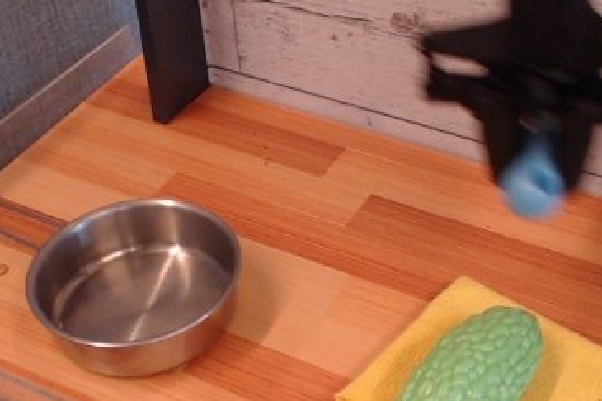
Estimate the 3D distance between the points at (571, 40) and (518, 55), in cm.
2.2
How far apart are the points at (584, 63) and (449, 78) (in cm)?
6.0
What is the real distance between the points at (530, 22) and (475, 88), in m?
0.04
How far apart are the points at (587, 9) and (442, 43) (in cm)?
5.9
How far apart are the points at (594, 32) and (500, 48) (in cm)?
3.8
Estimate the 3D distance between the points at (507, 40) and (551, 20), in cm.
2.1
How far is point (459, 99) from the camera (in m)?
0.43
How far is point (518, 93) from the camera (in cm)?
41.4
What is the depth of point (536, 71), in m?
0.39
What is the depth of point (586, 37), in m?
0.40
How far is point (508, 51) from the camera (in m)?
0.39
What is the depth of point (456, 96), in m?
0.42
